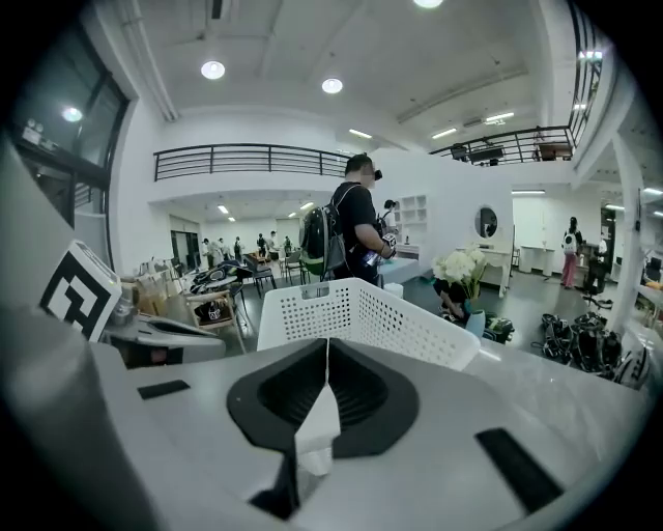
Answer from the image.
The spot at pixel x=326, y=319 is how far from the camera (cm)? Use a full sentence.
Looking through the camera, the spot at pixel x=326, y=319 is about 43.2 cm away.
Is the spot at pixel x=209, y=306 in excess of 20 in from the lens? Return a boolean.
true
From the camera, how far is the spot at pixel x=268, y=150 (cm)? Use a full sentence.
The spot at pixel x=268, y=150 appears at a camera distance of 340.4 cm.
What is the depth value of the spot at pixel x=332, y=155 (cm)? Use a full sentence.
The camera sees the spot at pixel x=332, y=155 at a depth of 416.3 cm.
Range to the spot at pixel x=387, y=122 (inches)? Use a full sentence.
Looking through the camera, the spot at pixel x=387, y=122 is about 161.6 in away.
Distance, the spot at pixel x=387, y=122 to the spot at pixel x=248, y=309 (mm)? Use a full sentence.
The actual distance between the spot at pixel x=387, y=122 and the spot at pixel x=248, y=309 is close to 6693 mm.
